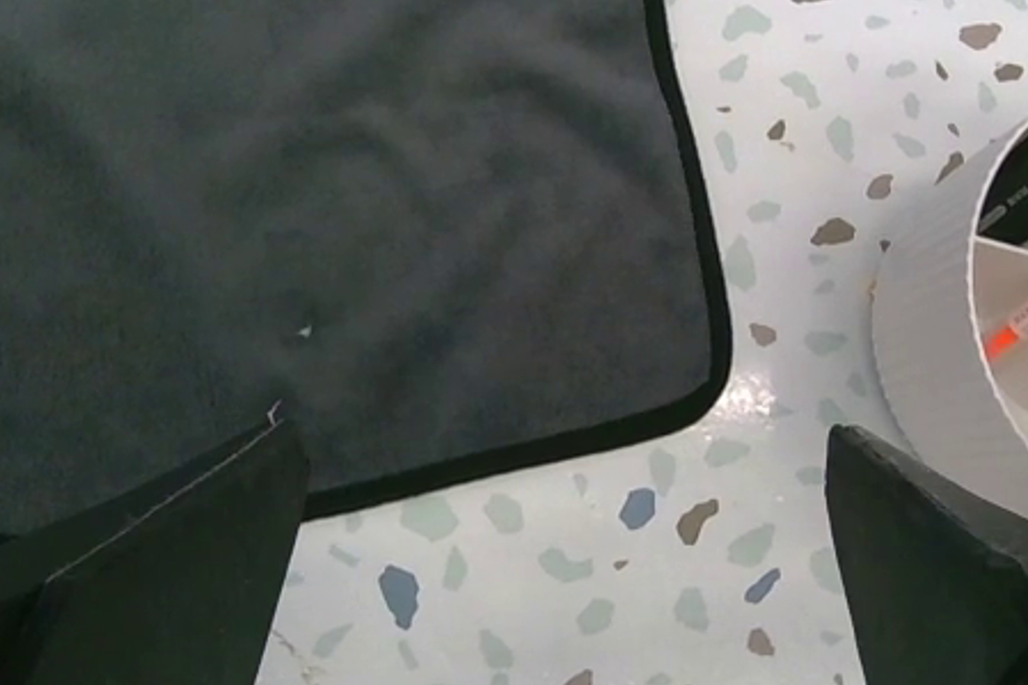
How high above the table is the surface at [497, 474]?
Its height is 0 mm.

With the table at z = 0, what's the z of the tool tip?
The drop is 181 mm.

